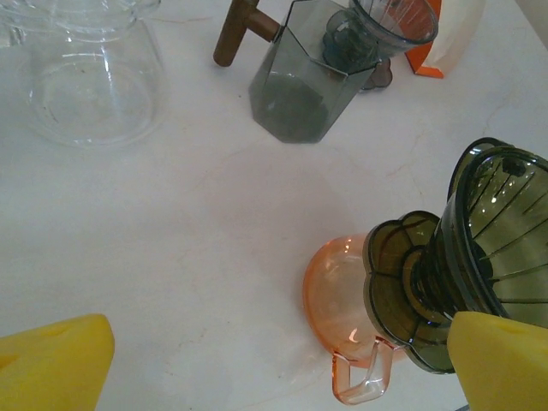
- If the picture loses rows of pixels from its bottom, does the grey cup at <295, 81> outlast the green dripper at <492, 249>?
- Yes.
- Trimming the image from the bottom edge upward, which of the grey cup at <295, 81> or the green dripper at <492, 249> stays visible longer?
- The grey cup.
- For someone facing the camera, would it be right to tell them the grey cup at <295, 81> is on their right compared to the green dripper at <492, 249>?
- Yes.
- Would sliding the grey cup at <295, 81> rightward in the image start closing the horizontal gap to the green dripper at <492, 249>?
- Yes.
